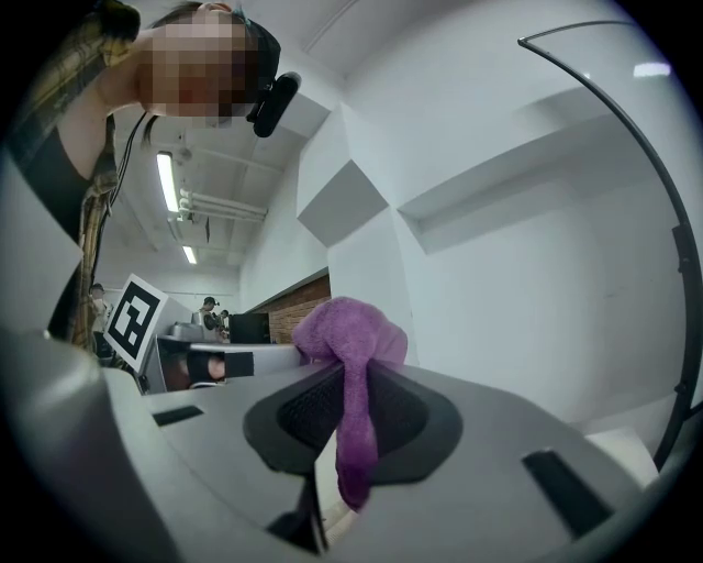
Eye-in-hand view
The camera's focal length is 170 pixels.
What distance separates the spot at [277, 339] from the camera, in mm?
1985 mm

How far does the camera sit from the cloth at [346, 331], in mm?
107 mm

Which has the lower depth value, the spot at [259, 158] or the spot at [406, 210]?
The spot at [406, 210]

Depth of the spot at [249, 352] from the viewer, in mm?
101 mm

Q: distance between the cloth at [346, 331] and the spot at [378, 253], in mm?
480 mm

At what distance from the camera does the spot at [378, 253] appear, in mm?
563 mm

